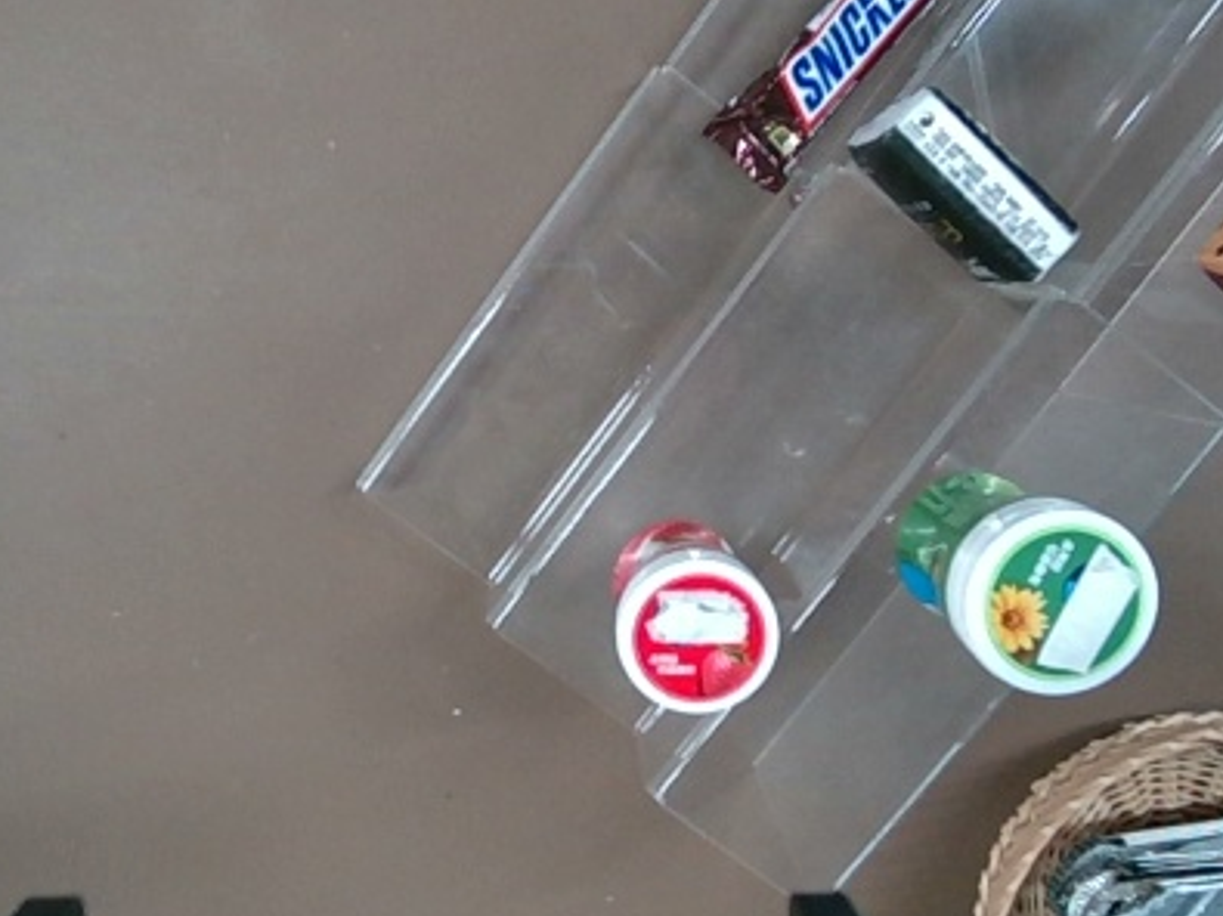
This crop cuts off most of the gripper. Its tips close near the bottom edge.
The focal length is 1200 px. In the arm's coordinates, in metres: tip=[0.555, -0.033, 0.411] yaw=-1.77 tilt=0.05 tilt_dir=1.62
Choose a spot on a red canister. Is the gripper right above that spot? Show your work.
Red canister: at (695, 620)
Going straight down, the gripper lands at: (547, 480)
Offset right in the picture ≈ 0.055 m
Offset up in the picture ≈ -0.027 m
Picture right, in the arm's axes = (cos(yaw), sin(yaw)) = (cos(-1.77), sin(-1.77)) = (-0.198, -0.980)
Picture up, in the arm's axes = (-sin(yaw), cos(yaw)) = (0.980, -0.198)
Move = offset right × picture right + offset up × picture up = 0.055 × (-0.198, -0.980) + (-0.027) × (0.980, -0.198) = (-0.037, -0.049) m
Target = tip + move = (0.555, -0.033) + (-0.037, -0.049) = (0.518, -0.082) m
Length of the move = √((-0.037)² + (-0.049)²) = 0.061 m
Lined up (within 0.02 m)? 0.061 ≥ 0.02, so no
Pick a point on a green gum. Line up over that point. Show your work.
Green gum: at (1032, 586)
Going straight down, the gripper lands at: (547, 480)
Offset right in the picture ≈ 0.144 m
Offset up in the picture ≈ -0.002 m
Picture right, in the arm's axes = (cos(yaw), sin(yaw)) = (cos(-1.77), sin(-1.77)) = (-0.198, -0.980)
Picture up, in the arm's axes = (-sin(yaw), cos(yaw)) = (0.980, -0.198)
Move = offset right × picture right + offset up × picture up = 0.144 × (-0.198, -0.980) + (-0.002) × (0.980, -0.198) = (-0.030, -0.141) m
Target = tip + move = (0.555, -0.033) + (-0.030, -0.141) = (0.525, -0.174) m
Length of the move = √((-0.030)² + (-0.141)²) = 0.144 m
Lined up before moving (within 0.02 m)? 0.144 ≥ 0.02, so no
